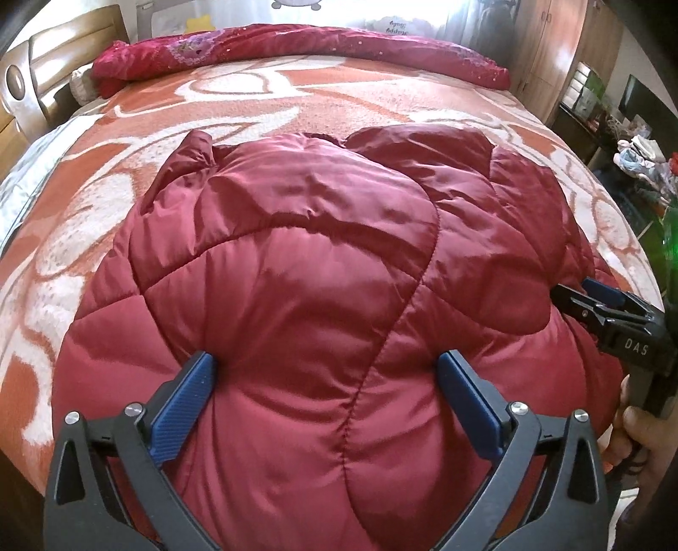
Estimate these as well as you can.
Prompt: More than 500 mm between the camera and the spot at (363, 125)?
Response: No

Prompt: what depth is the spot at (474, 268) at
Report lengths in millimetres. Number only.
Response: 111

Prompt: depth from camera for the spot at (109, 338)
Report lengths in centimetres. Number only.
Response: 9.4

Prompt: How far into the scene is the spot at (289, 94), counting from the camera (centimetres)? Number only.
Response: 43.8

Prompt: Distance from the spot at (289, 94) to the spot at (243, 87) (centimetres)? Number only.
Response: 13.7

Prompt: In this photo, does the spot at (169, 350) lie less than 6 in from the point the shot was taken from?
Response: Yes

